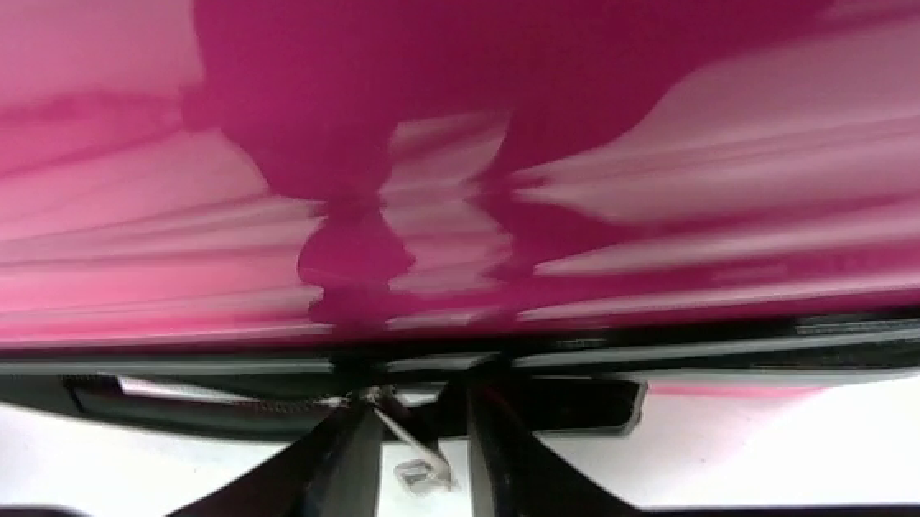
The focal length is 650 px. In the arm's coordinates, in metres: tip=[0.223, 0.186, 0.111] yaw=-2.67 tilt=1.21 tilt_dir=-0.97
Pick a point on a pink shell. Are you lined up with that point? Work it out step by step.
Pink shell: pixel (494, 160)
Where the gripper would land, going straight down: (424, 396)
Gap right in the image ≈ 0.039 m
Gap up in the image ≈ 0.010 m
Image right, in the arm's axes = (cos(yaw), sin(yaw)) = (cos(-2.67), sin(-2.67)) = (-0.891, -0.454)
Image up, in the arm's axes = (-sin(yaw), cos(yaw)) = (0.454, -0.891)
Move = gap right × image right + gap up × image up = 0.039 × (-0.891, -0.454) + 0.010 × (0.454, -0.891) = (-0.030, -0.027) m
Goal = tip + move = (0.223, 0.186) + (-0.030, -0.027) = (0.193, 0.159) m
Distance to move = √((-0.030)² + (-0.027)²) = 0.040 m
Lined up (within 0.02 m)? 0.040 ≥ 0.02, so no
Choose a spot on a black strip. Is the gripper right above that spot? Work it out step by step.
Black strip: pixel (83, 395)
Where the gripper would land, going straight down: (424, 396)
Gap right in the image ≈ -0.105 m
Gap up in the image ≈ 0.008 m
Image right, in the arm's axes = (cos(yaw), sin(yaw)) = (cos(-2.67), sin(-2.67)) = (-0.891, -0.454)
Image up, in the arm's axes = (-sin(yaw), cos(yaw)) = (0.454, -0.891)
Move = gap right × image right + gap up × image up = -0.105 × (-0.891, -0.454) + 0.008 × (0.454, -0.891) = (0.097, 0.041) m
Goal = tip + move = (0.223, 0.186) + (0.097, 0.041) = (0.320, 0.227) m
Distance to move = √(0.097² + 0.041²) = 0.105 m
Lined up (within 0.02 m)? 0.105 ≥ 0.02, so no
